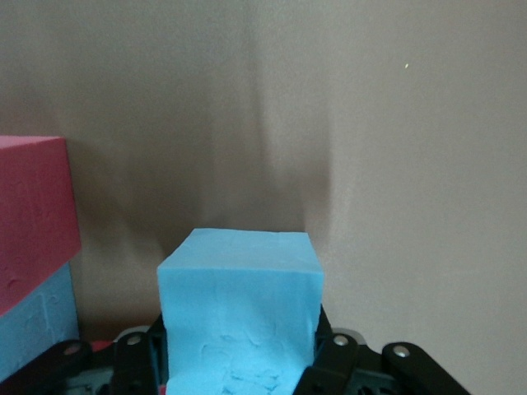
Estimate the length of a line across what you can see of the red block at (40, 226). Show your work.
Physical size ≈ 6.4 cm
Edges: (40, 137), (40, 284)
Size in the image = 284 - 137 = 147 px
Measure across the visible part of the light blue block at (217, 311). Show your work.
Physical size ≈ 5.8 cm
Edges: (162, 311), (319, 311)
Size in the image = 319 - 162 = 157 px
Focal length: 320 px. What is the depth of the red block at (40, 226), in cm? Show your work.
Distance = focal length × physical size / size in the image = 320 × 6.4 / 147 = 13.9 cm
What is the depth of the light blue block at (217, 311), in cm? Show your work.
Distance = focal length × physical size / size in the image = 320 × 5.8 / 157 = 11.8 cm
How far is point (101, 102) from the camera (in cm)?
15.0
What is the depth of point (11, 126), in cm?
15.1
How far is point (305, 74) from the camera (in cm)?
15.2
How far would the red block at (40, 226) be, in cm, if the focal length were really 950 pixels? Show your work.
Distance = focal length × physical size / size in the image = 950 × 6.4 / 147 = 41.4 cm
